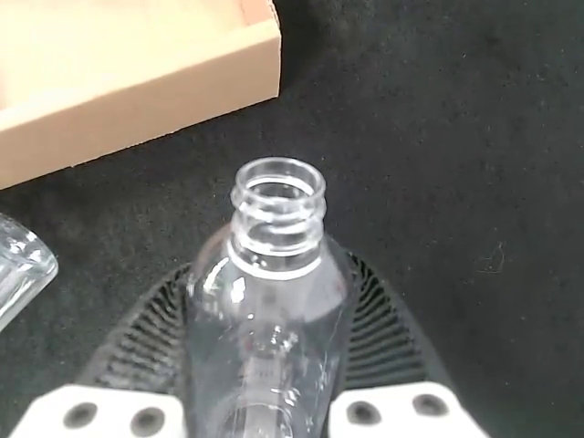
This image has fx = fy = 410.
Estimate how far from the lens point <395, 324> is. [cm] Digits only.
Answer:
10
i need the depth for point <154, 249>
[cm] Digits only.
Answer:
18
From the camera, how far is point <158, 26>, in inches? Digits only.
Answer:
8
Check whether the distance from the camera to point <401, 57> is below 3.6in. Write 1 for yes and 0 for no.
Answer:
0
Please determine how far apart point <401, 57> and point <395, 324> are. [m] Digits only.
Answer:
0.14
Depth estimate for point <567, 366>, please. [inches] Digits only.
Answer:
7
